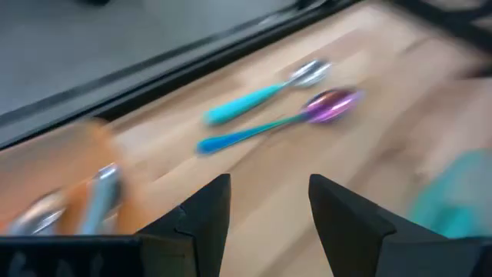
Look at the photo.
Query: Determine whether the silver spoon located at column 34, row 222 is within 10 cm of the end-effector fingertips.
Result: No
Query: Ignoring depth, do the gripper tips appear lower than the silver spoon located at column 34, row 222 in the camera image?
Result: No
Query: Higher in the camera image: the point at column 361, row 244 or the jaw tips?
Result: The jaw tips
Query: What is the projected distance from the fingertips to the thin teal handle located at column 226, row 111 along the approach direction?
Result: Roughly 19.1 cm
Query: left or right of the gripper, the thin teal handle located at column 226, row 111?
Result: Left
